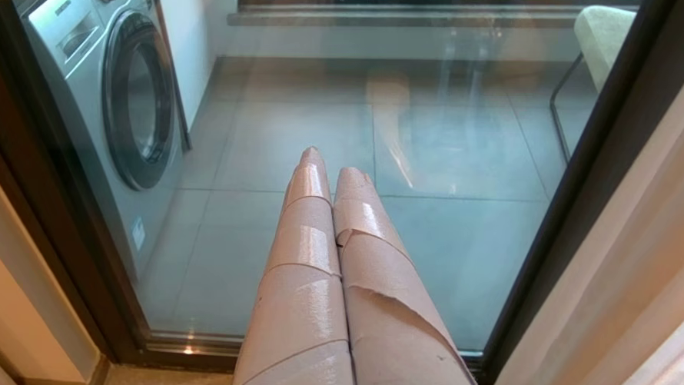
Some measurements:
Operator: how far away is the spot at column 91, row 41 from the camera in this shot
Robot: Approximately 72.3 centimeters.
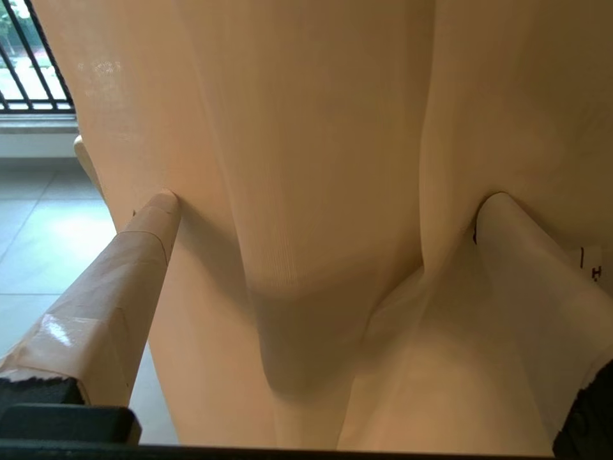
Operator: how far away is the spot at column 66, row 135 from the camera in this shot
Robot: Approximately 215.2 centimeters.
